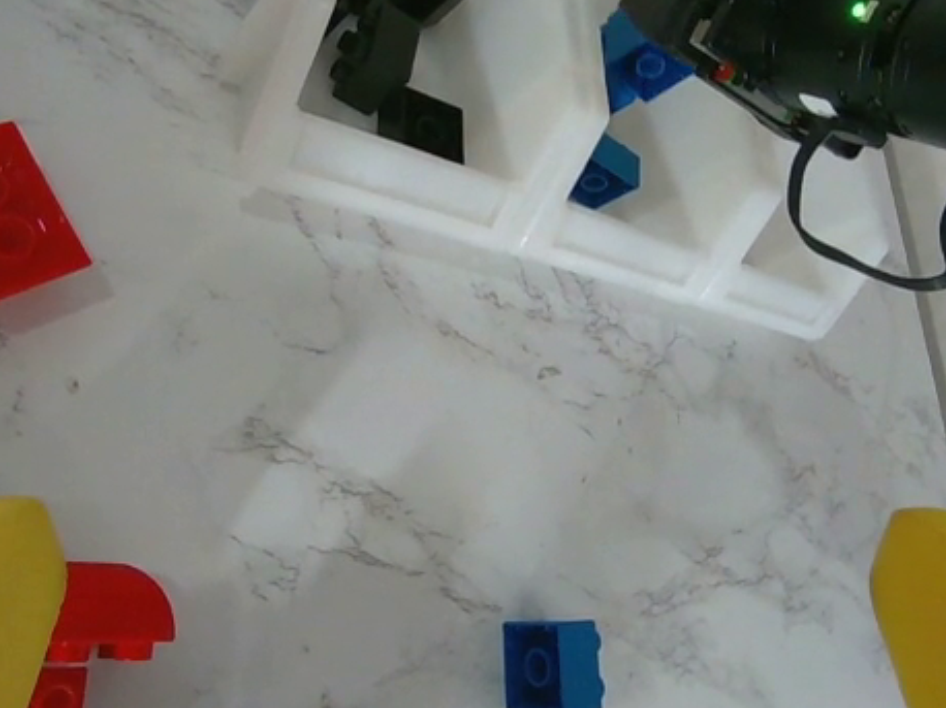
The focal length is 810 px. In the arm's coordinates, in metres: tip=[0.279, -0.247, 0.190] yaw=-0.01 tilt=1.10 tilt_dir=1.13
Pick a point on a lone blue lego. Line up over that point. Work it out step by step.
Lone blue lego: at (548, 665)
Going straight down, the gripper lands at: (93, 595)
Offset right in the picture ≈ 0.162 m
Offset up in the picture ≈ -0.014 m
Picture right, in the arm's axes = (cos(yaw), sin(yaw)) = (cos(-0.01), sin(-0.01)) = (1.000, -0.010)
Picture up, in the arm's axes = (-sin(yaw), cos(yaw)) = (0.010, 1.000)
Move = offset right × picture right + offset up × picture up = 0.162 × (1.000, -0.010) + (-0.014) × (0.010, 1.000) = (0.162, -0.016) m
Target = tip + move = (0.279, -0.247) + (0.162, -0.016) = (0.441, -0.263) m
Distance to move = √(0.162² + (-0.016)²) = 0.163 m
Lined up before moving (within 0.02 m)? 0.163 ≥ 0.02, so no
